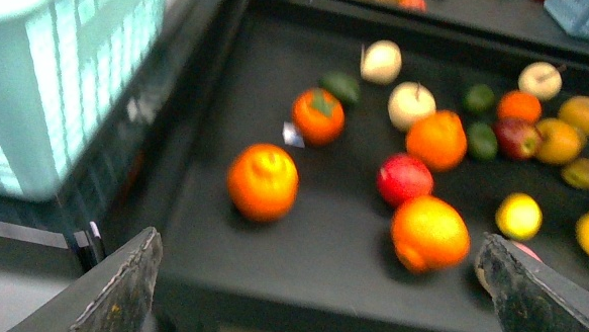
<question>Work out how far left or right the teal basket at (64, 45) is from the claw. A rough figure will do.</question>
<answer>16 cm to the left</answer>
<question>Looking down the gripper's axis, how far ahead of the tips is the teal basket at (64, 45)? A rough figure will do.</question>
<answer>21 cm</answer>
